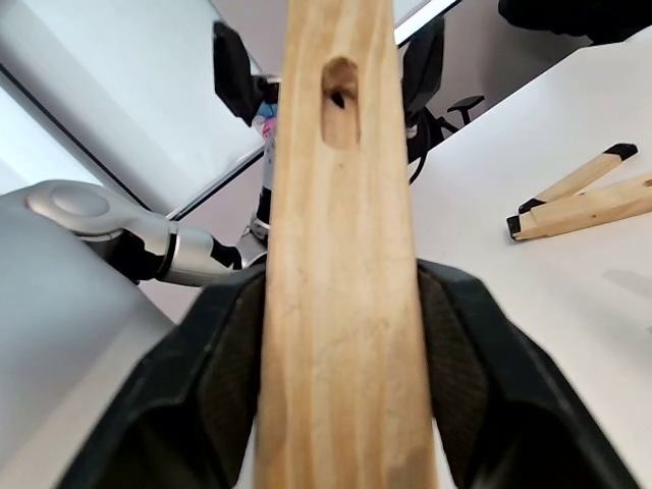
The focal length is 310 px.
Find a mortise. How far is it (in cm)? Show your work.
Position in the image: (340, 109)
Opposite edges: (322, 103), (358, 103)
Span in pixels = 358 - 322 = 36 px
Physical span: about 1.1 cm
Depth = focal length * physical span / span in pixels = 310 * 1.1 / 36 = 9.5 cm
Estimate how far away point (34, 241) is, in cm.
22.9
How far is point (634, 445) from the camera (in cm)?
17.0
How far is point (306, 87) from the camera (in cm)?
9.5
